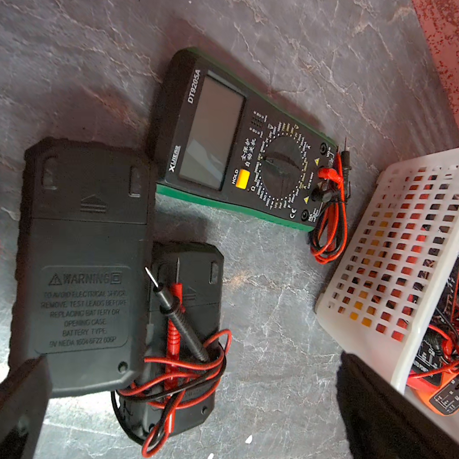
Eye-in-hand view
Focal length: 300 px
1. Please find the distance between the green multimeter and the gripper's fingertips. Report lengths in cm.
15.0 centimeters
